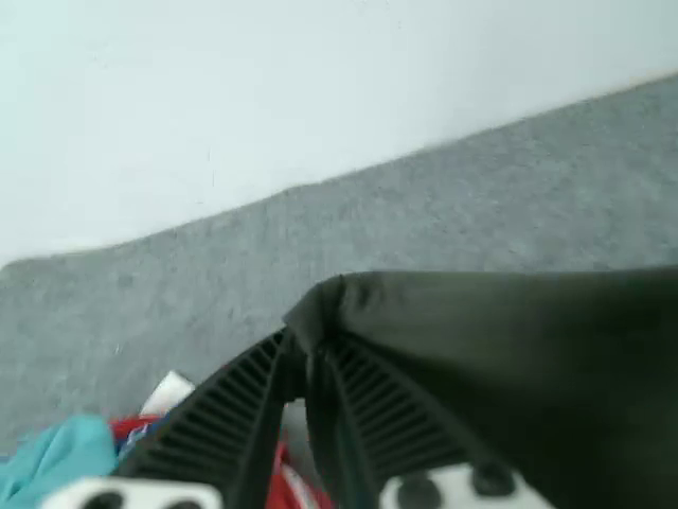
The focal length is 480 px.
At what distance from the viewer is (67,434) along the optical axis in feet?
0.925

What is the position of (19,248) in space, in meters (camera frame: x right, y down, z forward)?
(-0.343, -0.007, 0.517)

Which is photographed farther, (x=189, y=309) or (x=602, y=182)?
(x=189, y=309)

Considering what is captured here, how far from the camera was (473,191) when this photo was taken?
0.404 metres

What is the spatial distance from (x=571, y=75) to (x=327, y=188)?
0.771ft

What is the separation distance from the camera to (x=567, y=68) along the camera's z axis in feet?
1.348

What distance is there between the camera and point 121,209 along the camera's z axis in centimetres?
48.5

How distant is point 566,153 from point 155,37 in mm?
337

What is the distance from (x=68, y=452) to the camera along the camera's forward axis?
0.892 ft

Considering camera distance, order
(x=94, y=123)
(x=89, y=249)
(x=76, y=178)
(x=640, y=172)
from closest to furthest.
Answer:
(x=640, y=172) → (x=94, y=123) → (x=76, y=178) → (x=89, y=249)

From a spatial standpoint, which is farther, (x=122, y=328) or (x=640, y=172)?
(x=122, y=328)

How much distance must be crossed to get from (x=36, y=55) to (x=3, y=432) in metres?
0.309

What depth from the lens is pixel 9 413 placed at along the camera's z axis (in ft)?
1.365

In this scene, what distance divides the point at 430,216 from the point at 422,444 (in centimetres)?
32.8

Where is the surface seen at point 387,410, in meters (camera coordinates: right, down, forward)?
(0.010, 0.031, 0.096)

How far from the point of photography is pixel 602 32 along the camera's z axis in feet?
1.274

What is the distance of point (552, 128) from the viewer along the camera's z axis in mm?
417

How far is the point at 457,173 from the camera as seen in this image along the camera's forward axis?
16.58 inches

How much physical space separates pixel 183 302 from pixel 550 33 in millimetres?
383

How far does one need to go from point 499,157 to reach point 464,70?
0.079 meters

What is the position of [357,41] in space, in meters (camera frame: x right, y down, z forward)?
(0.016, -0.167, 0.376)

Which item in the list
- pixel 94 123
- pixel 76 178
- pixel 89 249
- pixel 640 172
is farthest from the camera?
pixel 89 249

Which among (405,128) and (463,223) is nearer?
(463,223)
